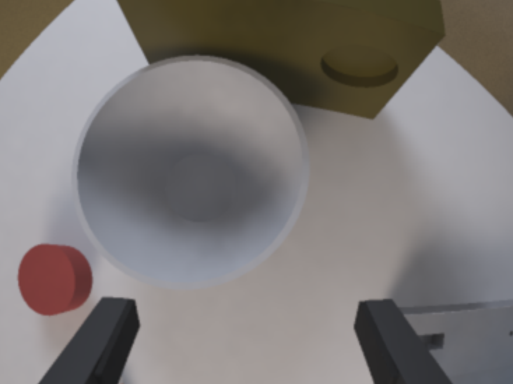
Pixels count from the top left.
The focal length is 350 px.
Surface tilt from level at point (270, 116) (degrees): 64
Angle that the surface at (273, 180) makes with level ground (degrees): 60
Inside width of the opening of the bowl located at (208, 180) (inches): 5.1
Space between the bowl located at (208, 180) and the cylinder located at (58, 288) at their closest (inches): 1.9
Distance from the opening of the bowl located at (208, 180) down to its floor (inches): 2.6
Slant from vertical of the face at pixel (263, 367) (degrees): 90
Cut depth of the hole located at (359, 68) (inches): 0.3
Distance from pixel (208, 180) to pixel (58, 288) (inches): 5.3
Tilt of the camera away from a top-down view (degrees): 11
